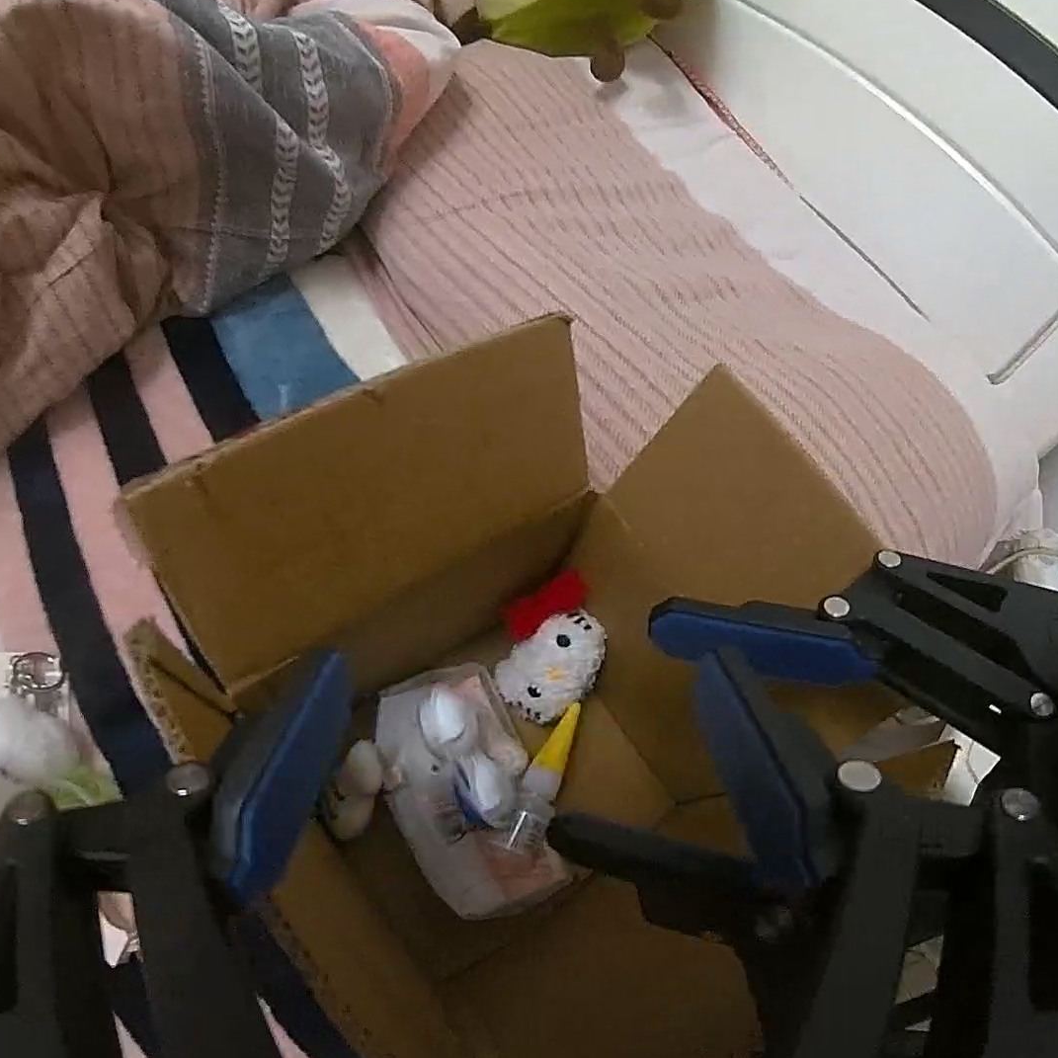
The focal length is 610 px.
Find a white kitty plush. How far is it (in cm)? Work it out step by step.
Location: (561, 650)
Edge pixels: (496, 686), (599, 622)
Apparent size = sqrt((599 - 496)^2 + (686 - 622)^2) = 121 px
Real size: about 5.5 cm
Distance = focal length * real size / apparent size = 610 * 5.5 / 121 = 27.7 cm
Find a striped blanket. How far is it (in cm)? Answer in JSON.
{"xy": [12, 557], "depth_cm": 24.1}
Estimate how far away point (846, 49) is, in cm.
40.1
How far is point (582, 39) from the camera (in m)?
0.444
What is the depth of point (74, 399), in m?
0.301
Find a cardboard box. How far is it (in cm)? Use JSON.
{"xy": [374, 526], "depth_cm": 17.5}
